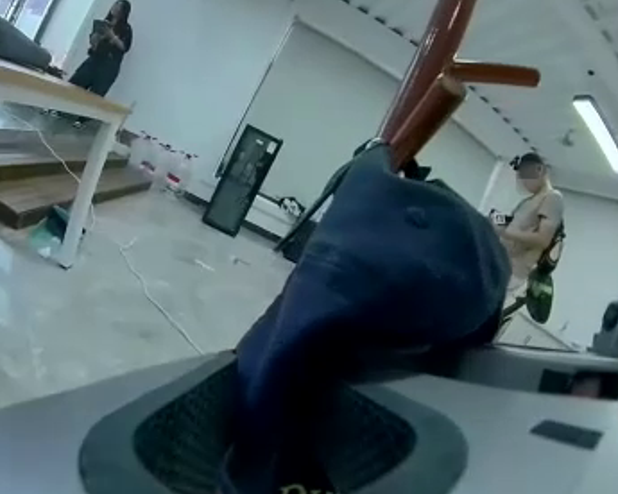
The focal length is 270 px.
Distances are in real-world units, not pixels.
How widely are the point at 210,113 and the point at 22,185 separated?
216.5 cm

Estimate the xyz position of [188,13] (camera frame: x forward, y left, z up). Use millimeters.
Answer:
(2266, 1328, 2727)

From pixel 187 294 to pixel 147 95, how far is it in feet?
8.481

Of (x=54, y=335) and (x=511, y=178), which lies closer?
(x=54, y=335)

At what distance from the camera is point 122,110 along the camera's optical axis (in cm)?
79.8

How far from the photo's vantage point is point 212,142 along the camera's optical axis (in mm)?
2827

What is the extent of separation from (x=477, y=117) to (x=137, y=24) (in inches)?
178.58

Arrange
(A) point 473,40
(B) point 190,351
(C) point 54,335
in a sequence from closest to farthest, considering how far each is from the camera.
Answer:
(C) point 54,335 < (B) point 190,351 < (A) point 473,40

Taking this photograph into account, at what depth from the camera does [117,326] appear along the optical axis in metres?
0.905

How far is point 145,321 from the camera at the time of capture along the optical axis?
102.9 cm

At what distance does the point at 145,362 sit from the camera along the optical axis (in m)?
0.856

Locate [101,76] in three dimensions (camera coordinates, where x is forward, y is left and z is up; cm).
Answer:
(196.5, 212.5, 176.1)

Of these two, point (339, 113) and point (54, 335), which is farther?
point (339, 113)

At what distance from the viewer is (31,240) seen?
2.949 ft

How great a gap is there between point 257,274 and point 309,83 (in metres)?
2.345

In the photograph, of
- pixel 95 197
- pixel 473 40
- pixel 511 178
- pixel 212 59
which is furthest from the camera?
pixel 511 178

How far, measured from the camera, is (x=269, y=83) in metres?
2.809

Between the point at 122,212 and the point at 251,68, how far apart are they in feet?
7.128

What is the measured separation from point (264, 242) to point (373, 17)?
2.974 meters

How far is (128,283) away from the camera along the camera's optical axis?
1.158 metres

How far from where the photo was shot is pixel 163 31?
2.275m

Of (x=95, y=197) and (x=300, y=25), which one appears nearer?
(x=95, y=197)

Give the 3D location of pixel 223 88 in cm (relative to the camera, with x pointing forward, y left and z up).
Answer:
(266.6, 95.3, 181.8)
